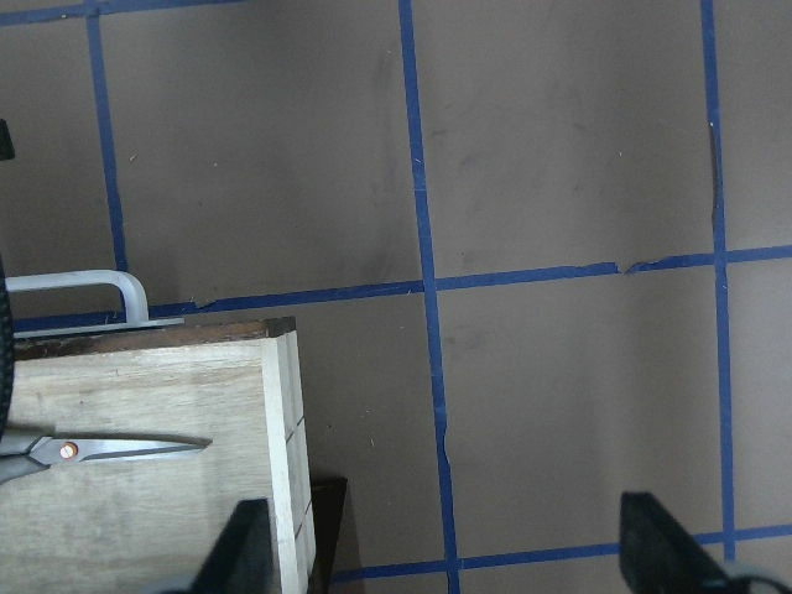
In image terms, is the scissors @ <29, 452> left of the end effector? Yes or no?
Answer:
yes
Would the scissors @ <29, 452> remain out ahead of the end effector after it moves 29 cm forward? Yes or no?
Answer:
no
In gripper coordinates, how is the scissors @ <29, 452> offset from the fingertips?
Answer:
23.5 cm left, 5.3 cm down, 17.5 cm forward
